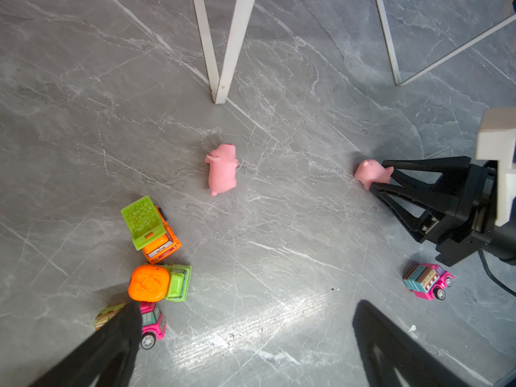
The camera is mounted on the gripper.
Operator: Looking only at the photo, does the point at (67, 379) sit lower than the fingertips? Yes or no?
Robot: yes
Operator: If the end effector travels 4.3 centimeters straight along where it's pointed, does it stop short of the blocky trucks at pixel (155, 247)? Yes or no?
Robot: yes
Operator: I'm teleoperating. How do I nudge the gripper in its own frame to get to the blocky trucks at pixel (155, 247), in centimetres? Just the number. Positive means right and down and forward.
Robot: (-7.6, 3.3, 8.0)
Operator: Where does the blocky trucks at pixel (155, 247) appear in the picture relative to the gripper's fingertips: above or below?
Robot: above
